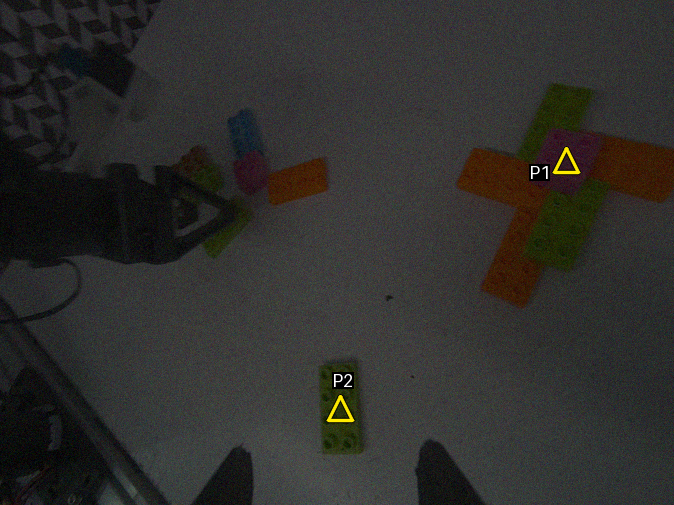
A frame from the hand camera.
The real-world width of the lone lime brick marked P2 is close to 0.031 m.
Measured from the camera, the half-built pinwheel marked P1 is 0.232 m away.
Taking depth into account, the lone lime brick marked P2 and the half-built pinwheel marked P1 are 0.226 m apart.
